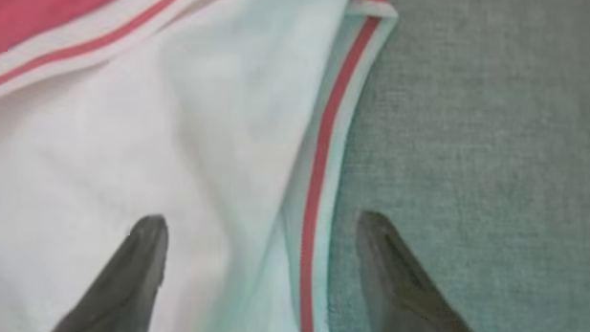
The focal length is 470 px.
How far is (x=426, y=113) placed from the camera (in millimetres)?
140

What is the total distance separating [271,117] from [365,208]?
0.123ft

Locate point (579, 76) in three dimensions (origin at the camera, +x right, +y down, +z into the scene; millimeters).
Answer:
(79, -25, 139)

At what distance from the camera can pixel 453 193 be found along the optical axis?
13.6 centimetres

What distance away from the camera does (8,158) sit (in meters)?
0.135

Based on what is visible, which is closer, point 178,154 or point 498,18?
point 178,154

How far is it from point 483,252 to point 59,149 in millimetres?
123

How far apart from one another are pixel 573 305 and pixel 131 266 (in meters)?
0.116

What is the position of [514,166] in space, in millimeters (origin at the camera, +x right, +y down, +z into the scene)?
(61, 0, 136)

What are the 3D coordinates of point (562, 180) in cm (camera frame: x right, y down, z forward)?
(7.3, 0.4, 13.5)

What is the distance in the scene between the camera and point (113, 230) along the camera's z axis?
0.128 metres

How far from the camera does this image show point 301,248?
13.3 cm

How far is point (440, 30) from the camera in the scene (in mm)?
143

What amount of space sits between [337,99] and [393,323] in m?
0.072

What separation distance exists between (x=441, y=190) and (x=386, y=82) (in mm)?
35

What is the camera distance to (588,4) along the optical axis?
14.2 cm

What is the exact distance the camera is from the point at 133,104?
4.95 inches

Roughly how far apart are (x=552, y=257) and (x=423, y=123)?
50 millimetres

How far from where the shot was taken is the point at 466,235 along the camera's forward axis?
0.440ft
